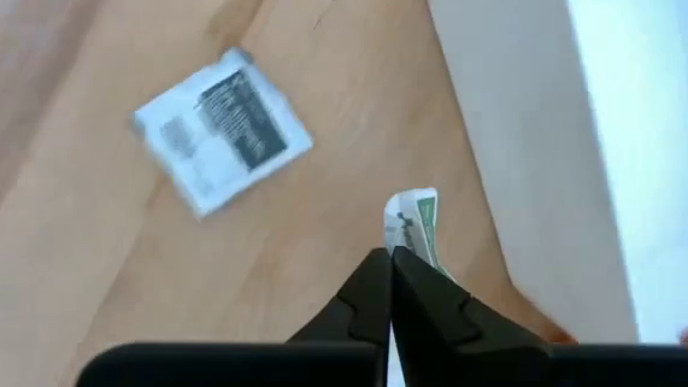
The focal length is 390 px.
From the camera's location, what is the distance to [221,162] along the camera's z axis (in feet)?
0.519

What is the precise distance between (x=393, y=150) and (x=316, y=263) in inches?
2.41

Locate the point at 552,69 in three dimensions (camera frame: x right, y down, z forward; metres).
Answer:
(0.066, -0.039, 0.122)

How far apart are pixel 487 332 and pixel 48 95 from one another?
0.165 metres

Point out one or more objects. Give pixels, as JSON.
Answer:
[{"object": "small packet", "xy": [413, 222]}]

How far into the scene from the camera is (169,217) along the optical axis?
15.9 cm

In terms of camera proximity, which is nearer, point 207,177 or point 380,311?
point 380,311

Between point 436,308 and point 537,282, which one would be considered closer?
point 436,308

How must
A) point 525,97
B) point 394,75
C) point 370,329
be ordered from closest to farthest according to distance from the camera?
point 370,329 → point 525,97 → point 394,75

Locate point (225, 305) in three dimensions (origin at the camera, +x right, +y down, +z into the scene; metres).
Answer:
(-0.051, 0.049, 0.169)

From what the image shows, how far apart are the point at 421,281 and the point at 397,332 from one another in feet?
0.052

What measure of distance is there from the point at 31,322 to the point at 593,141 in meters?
0.213

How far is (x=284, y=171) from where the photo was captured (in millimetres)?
166

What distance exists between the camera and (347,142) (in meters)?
0.169

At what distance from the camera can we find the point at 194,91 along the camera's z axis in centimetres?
15.2

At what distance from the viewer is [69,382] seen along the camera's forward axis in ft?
0.524

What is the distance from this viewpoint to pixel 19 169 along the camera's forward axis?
0.145 m

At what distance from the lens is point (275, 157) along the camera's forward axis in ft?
0.534
